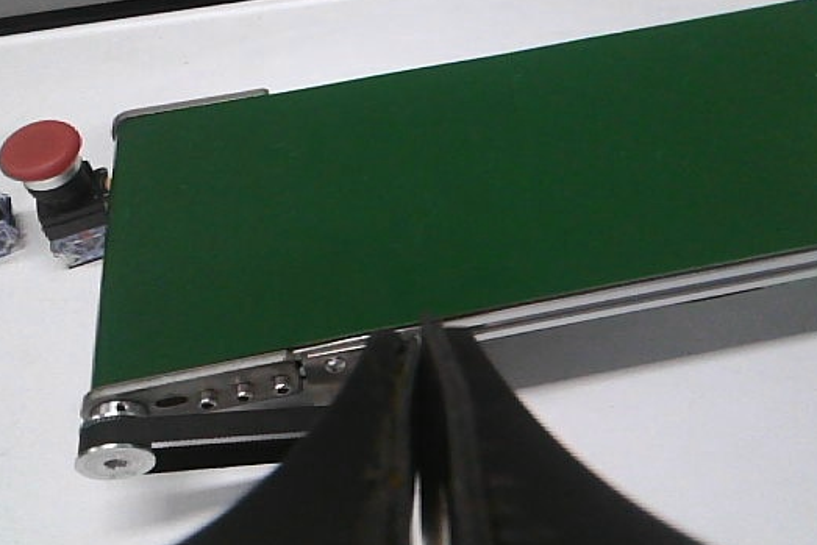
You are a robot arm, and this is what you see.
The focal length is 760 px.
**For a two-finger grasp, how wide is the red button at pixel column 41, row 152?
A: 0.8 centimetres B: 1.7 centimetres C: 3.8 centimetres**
C

